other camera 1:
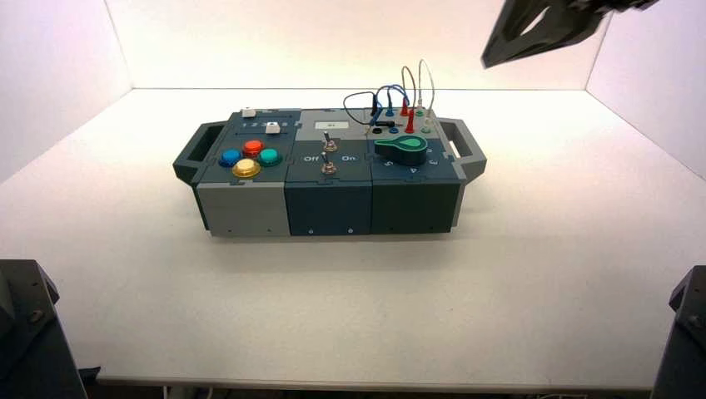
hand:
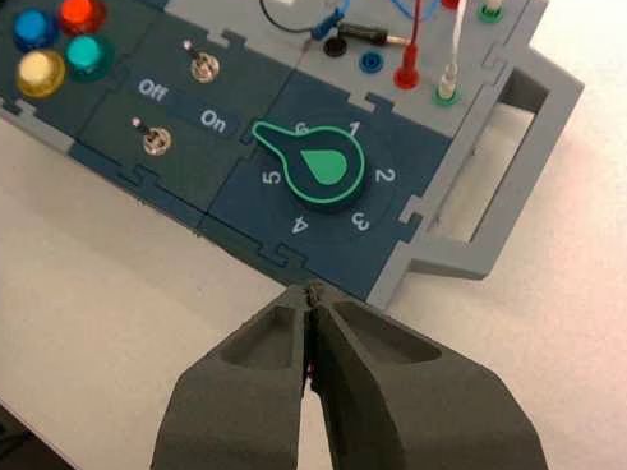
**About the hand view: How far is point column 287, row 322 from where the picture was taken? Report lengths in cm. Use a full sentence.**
The distance between the lens and point column 287, row 322 is 11.0 cm.

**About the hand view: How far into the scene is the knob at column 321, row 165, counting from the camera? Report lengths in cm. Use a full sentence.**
The knob at column 321, row 165 is at a depth of 27.7 cm.

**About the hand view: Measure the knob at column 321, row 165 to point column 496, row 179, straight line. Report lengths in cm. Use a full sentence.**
Point column 496, row 179 lies at a distance from the knob at column 321, row 165 of about 13.8 cm.

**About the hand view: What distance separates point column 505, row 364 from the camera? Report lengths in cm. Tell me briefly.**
The depth of point column 505, row 364 is 33.1 cm.

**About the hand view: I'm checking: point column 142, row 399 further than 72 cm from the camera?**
No

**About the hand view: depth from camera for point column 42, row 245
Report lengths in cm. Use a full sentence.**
Measured from the camera, point column 42, row 245 is 40.3 cm away.

